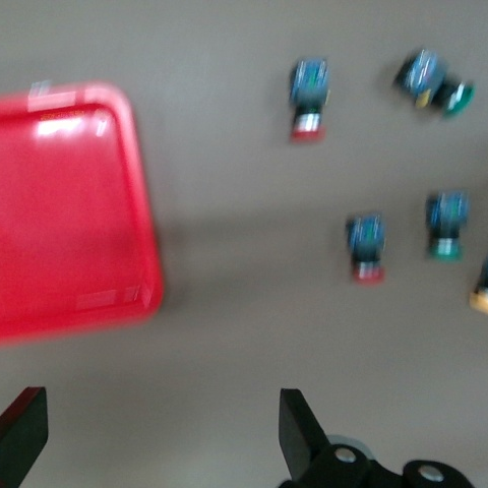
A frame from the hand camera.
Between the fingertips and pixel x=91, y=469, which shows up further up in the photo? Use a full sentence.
In the photo, the fingertips appear further up.
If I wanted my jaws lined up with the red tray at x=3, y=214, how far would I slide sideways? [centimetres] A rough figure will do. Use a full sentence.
Measured left/right from the fingertips, the red tray at x=3, y=214 sits 20 centimetres to the left.
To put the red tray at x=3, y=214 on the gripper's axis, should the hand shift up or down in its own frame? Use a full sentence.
For pointing at the red tray at x=3, y=214, the required vertical shift in the gripper frame is up.
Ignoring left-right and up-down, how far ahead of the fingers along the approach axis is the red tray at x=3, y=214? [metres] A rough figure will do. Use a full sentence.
The along-axis distance from the fingertips to the red tray at x=3, y=214 works out to 0.30 metres.
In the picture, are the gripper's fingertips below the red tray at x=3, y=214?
Yes.
